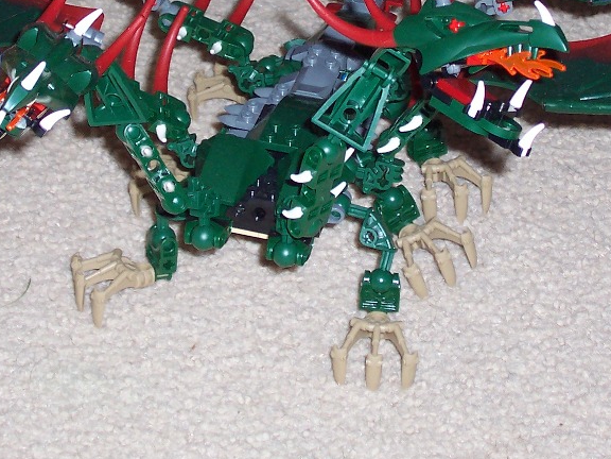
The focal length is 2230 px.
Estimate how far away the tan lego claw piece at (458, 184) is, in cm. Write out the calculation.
Opposite edges: (421, 191), (492, 191)
True size ~ 3.0 cm
Apparent size = 492 - 421 = 71 px
Distance = focal length * true size / apparent size = 2230 * 3.0 / 71 = 94.2 cm
